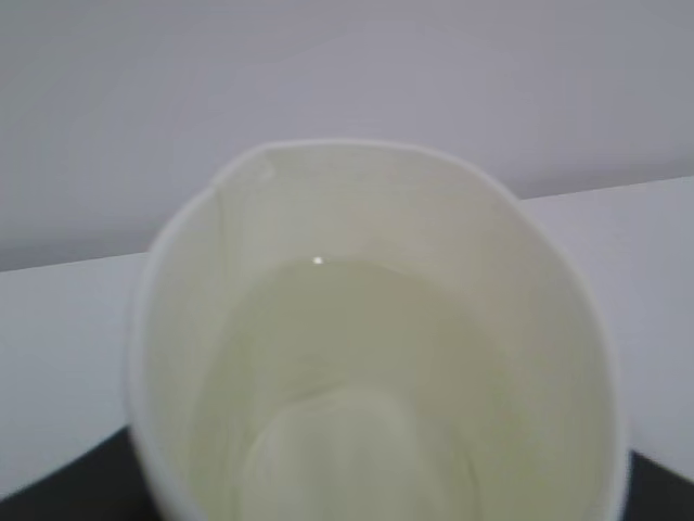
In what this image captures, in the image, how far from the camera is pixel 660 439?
0.215 metres

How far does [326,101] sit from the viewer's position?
13.07 inches

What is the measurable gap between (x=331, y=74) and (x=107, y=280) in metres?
0.185

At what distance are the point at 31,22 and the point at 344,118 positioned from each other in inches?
6.95

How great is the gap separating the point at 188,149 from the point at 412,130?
0.146 meters

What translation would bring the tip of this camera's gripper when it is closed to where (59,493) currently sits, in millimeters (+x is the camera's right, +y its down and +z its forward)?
(-38, -1, -54)

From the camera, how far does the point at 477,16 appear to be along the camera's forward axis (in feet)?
1.034

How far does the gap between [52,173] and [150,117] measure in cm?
7.2

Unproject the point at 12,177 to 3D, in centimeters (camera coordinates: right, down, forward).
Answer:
(-20.5, -4.0, 33.0)

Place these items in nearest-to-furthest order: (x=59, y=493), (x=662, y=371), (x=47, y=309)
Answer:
(x=59, y=493)
(x=662, y=371)
(x=47, y=309)

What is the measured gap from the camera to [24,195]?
339 millimetres

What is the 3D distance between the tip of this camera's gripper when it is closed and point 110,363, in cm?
19.4

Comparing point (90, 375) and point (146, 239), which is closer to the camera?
point (90, 375)

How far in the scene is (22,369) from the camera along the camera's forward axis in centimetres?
27.0

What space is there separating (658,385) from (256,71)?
262 millimetres

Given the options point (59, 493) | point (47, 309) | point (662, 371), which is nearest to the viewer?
point (59, 493)

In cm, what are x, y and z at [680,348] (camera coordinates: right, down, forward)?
(15.7, 5.0, 25.4)

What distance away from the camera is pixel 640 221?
0.345m

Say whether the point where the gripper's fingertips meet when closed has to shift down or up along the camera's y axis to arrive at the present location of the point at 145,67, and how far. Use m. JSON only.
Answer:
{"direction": "up", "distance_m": 0.130}

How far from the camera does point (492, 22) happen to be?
31.8cm

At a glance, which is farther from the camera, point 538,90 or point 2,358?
point 538,90

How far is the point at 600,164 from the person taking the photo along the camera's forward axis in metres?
0.399

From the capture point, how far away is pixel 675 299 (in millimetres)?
283

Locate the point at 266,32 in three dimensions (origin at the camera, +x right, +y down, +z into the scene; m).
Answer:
(-0.045, -0.118, 0.300)

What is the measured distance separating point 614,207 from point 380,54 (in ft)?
0.615

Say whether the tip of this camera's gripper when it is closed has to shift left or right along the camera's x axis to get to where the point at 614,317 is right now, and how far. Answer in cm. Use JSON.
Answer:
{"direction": "right", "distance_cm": 13.4}

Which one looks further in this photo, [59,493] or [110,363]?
[110,363]
